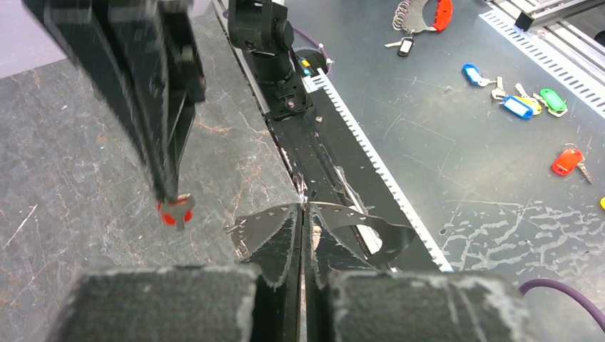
Q: Looking at this photo, what's the depth of the spot at pixel (551, 162)?
[A] 91 centimetres
[B] 43 centimetres
[C] 20 centimetres
[D] 193 centimetres
A: [B]
Q: Please estimate how far the spot at pixel (251, 172) lies from the spot at pixel (95, 181).
[A] 25 centimetres
[B] 16 centimetres
A: [A]
Q: Does the spot at pixel (202, 251) or the spot at pixel (354, 132) sit farther from the camera?
[A] the spot at pixel (202, 251)
[B] the spot at pixel (354, 132)
A: [B]
Q: Estimate depth: the spot at pixel (463, 85).
[A] 104 centimetres
[B] 51 centimetres
[C] 25 centimetres
A: [B]
Q: Camera-to-spot at pixel (95, 181) range?
[A] 47 centimetres
[B] 26 centimetres
A: [A]
Q: Compute the depth of the spot at pixel (251, 172) in camera coordinates.
[A] 46 centimetres
[B] 29 centimetres
[C] 18 centimetres
A: [A]
